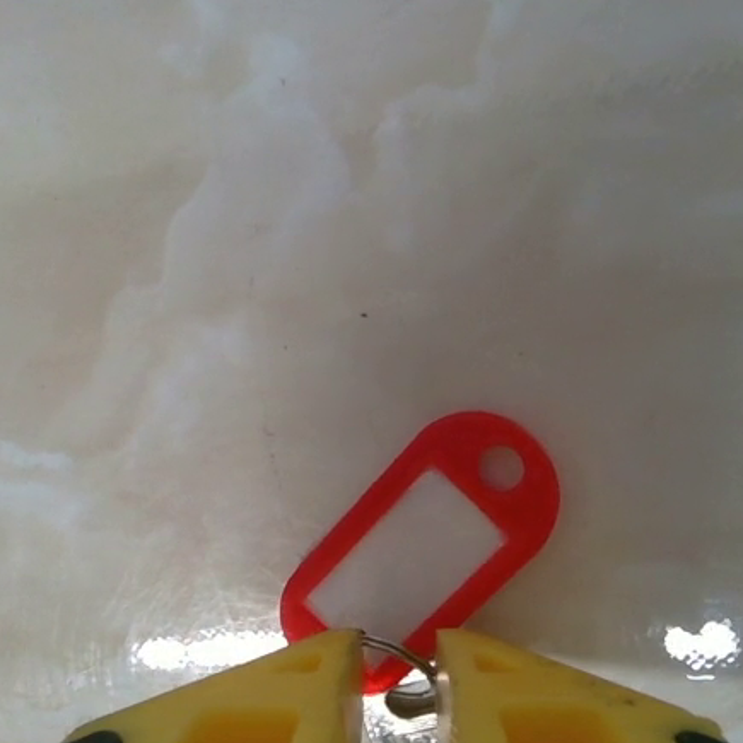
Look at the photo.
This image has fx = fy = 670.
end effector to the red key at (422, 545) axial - 1 cm
